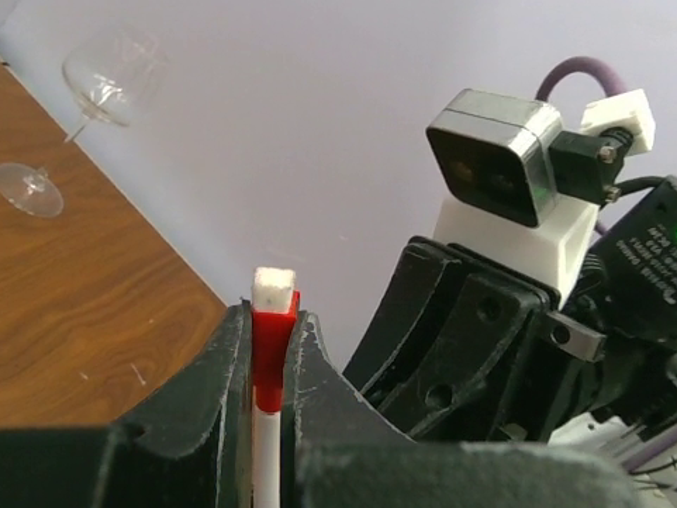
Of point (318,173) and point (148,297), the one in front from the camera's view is point (148,297).
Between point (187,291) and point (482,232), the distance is 54.4 cm.
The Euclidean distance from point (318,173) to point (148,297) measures 27.5 cm.
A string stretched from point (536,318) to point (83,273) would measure 50.4 cm.
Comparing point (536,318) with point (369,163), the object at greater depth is point (369,163).
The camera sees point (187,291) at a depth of 69.4 cm.
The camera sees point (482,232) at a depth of 21.4 cm.
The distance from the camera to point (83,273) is 56.4 cm.
